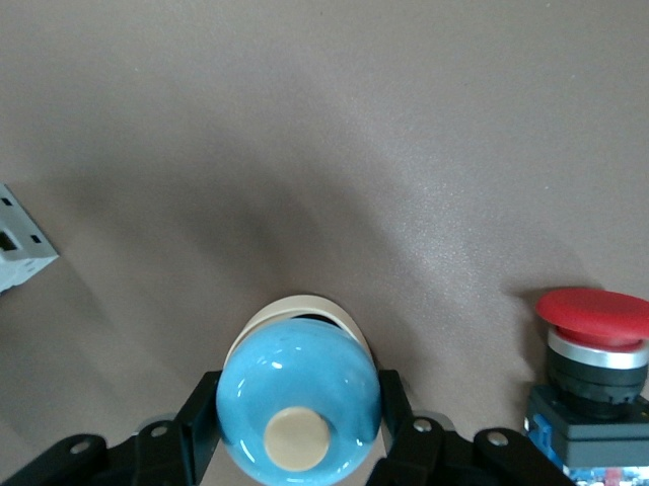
Please tell me the depth of the spot at (236, 101) as seen from the camera. Tell me briefly.
Looks like 14.6 cm.
please estimate depth for the blue bell at (298, 390)
Answer in a sentence.
I'd say 12.1 cm.
How far back from the lens is the red push button at (593, 365)? Tell me briefly.
Approximately 12.5 cm.
Range to the spot at (268, 273)? Answer in a sentence.
It's roughly 15.2 cm from the lens.
Please estimate how far the red push button at (593, 365) lies from the blue bell at (298, 390). Answer in a sentence.
That's roughly 9.5 cm.
How far away from the viewer does the spot at (616, 217) sit? Tell me briefly.
Approximately 14.7 cm.
what is distance of the spot at (489, 185) to the camera
Tell me briefly.
About 14.7 cm.
Please tell me the depth of the spot at (435, 257) as seen from the camera. Answer in a sentence.
Its depth is about 15.0 cm.
